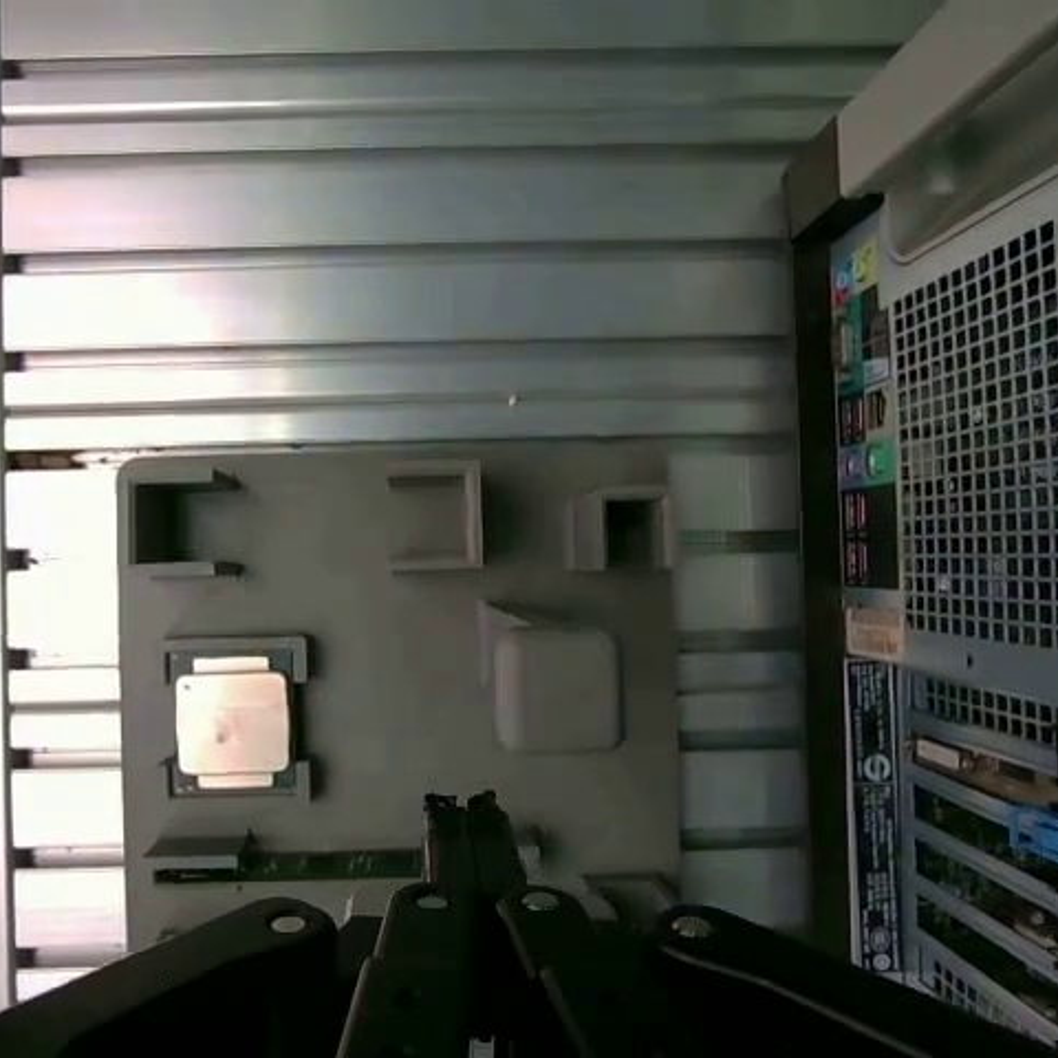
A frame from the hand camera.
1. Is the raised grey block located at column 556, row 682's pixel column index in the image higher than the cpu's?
yes
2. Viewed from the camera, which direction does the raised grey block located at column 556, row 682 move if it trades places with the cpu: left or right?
left
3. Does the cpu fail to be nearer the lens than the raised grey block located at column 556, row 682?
yes
